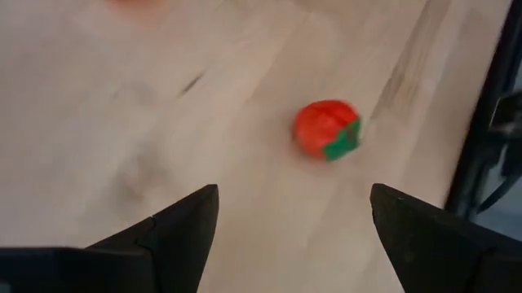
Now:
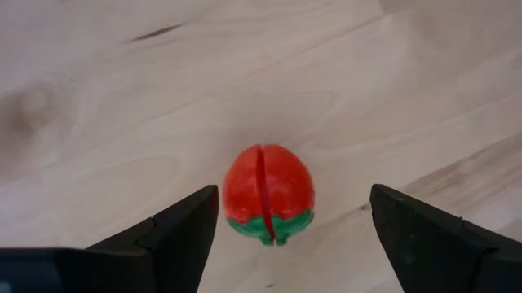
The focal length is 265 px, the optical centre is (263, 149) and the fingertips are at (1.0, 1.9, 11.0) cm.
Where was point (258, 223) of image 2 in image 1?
[341, 134]
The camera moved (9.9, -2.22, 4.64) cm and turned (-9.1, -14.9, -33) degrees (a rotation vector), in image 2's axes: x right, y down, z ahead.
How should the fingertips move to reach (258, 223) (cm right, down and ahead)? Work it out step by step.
Same point in image 1: (341, 134)
Lens distortion: small
Corrected for the turn = (341, 134) rotated by (9.1, 14.9, 33) degrees = (429, 161)
Parallax in x = 429 - 258 = 171 px
Pixels from centre = 429 - 263 = 166 px
Depth = (focal length × move right - pixels from centre × move ahead) / parallax = (265 × 9.9 - 166 × 4.64) / 171 = (2623.5 - 770.24) / 171 = 1853.26 / 171 = 10.8 cm
Right of the camera = (x - centre x) × depth / focal length = (258 - 263) × 10.8 / 265 = -0.2 cm
Down from the camera = (y - centre y) × depth / focal length = (223 - 149) × 10.8 / 265 = 3.0 cm
From the fingertips = (right, down, depth) - fingertips = (-0.2, 3.0, 10.8) - (1.0, 1.9, 11.0) = (-1.2, 1.1, -0.2) cm
Between the fingers? maybe
